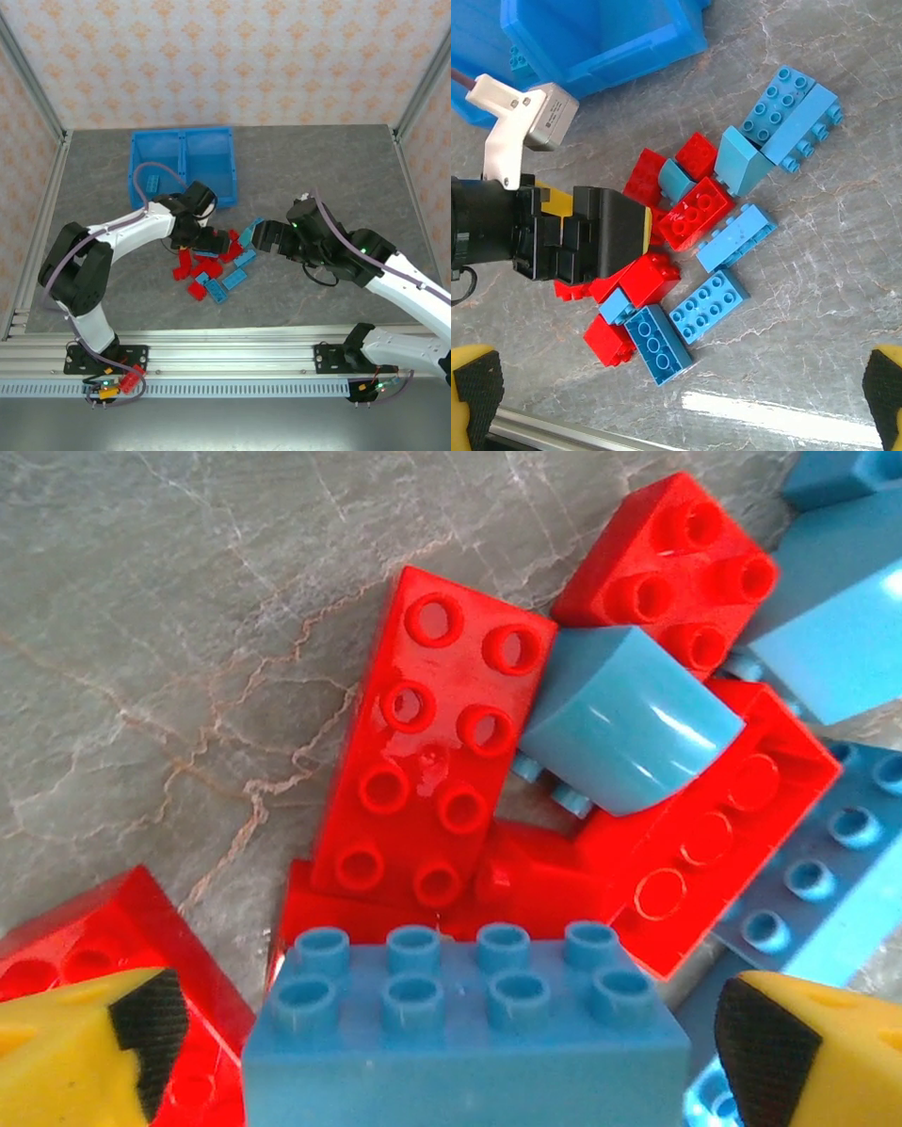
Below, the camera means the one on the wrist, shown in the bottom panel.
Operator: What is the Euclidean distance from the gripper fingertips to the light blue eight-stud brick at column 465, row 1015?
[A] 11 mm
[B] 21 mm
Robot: A
